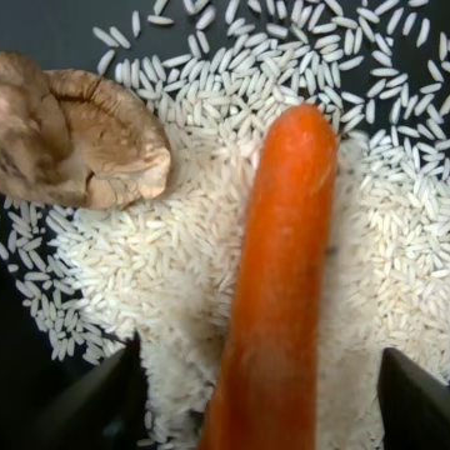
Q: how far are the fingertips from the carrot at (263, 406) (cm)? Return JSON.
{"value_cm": 1.0}
